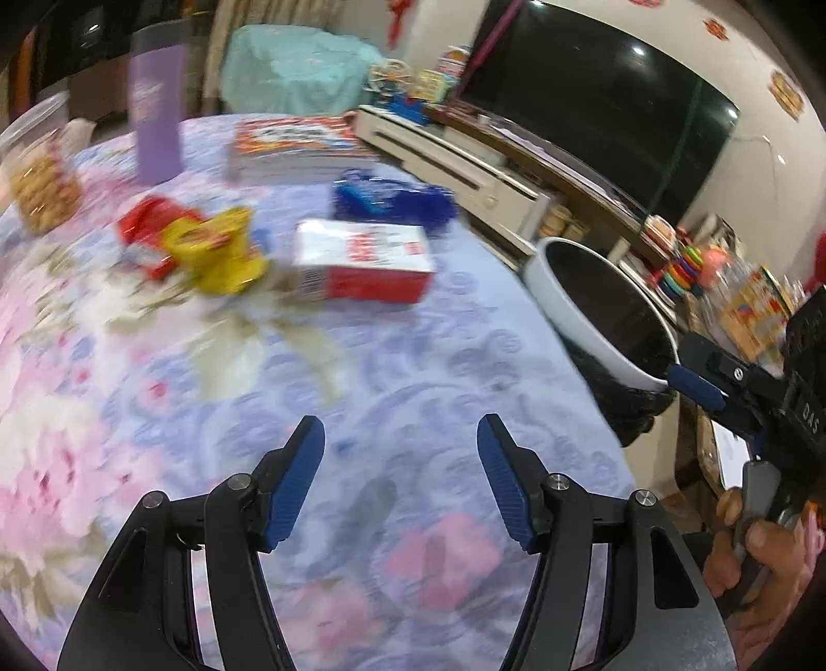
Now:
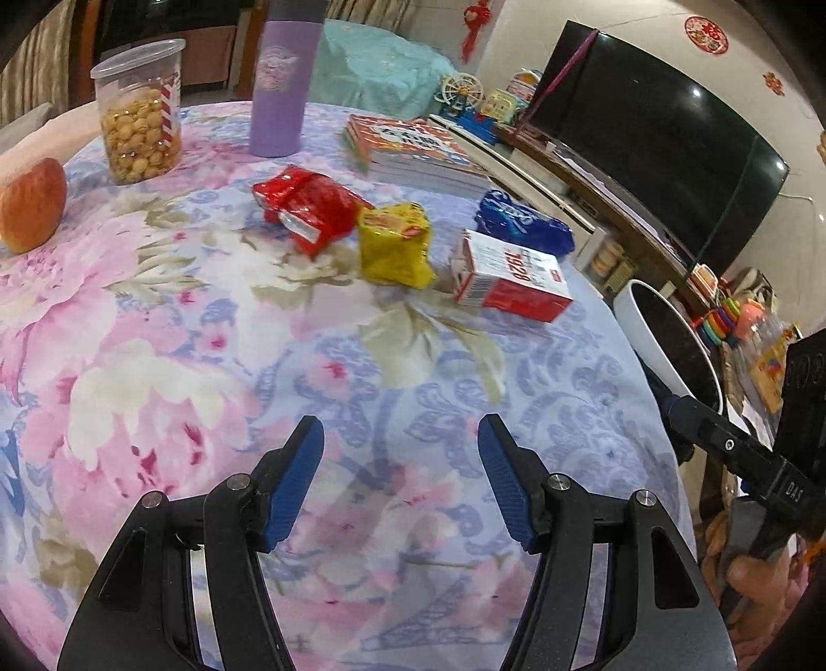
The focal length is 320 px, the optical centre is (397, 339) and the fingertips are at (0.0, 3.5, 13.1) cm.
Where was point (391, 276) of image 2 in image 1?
[217, 287]
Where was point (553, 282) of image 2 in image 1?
[406, 256]
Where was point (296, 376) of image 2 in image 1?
[130, 399]
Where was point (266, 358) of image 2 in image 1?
[111, 386]
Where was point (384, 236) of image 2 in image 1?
[194, 250]
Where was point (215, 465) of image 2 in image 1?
[82, 481]
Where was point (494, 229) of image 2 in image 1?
[351, 211]
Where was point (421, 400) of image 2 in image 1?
[236, 412]
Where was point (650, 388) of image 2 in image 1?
[570, 360]
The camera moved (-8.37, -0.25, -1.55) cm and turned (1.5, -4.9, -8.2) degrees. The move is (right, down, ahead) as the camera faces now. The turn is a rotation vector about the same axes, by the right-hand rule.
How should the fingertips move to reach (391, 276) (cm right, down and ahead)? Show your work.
In image 1: (217, 287)
Lens distortion: too large to triangulate
Depth by eye ≈ 19.3 cm
Right of the camera = (x − centre x) × depth ÷ focal length = (391 − 397) × 19.3 ÷ 320 = -0.4 cm
Down from the camera = (y − centre y) × depth ÷ focal length = (276 − 339) × 19.3 ÷ 320 = -3.8 cm
From the fingertips = (right, down, depth) − fingertips = (-0.4, -3.8, 19.3) − (0.0, 3.5, 13.1) = (-0.4, -7.3, 6.2) cm
Between the fingers? no
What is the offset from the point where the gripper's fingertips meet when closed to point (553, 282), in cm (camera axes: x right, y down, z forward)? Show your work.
In image 1: (406, 256)
Lens distortion: too large to triangulate
Depth by eye ≈ 21.3 cm
Right of the camera ≈ 11.5 cm
Down from the camera ≈ -4.3 cm
From the fingertips = (right, down, depth) − fingertips = (11.5, -4.3, 21.3) − (0.0, 3.5, 13.1) = (11.5, -7.8, 8.2) cm
Between the fingers? no
